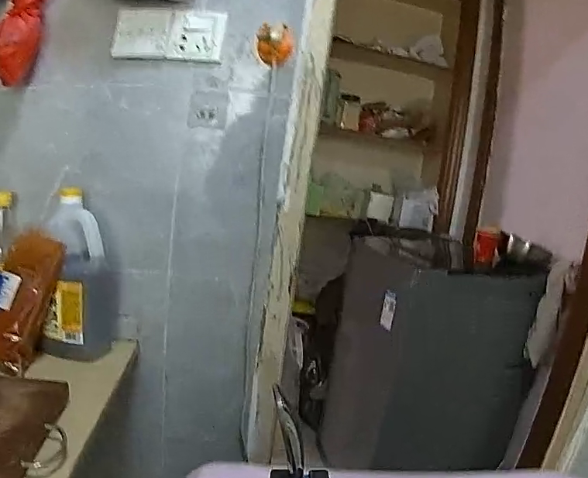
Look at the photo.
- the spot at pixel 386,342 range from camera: 50.2 inches
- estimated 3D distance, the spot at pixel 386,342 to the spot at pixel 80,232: 35.2 inches
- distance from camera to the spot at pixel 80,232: 25.5 inches
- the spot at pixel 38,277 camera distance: 23.8 inches
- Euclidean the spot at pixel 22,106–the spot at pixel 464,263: 46.4 inches
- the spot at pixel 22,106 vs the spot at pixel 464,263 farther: the spot at pixel 464,263
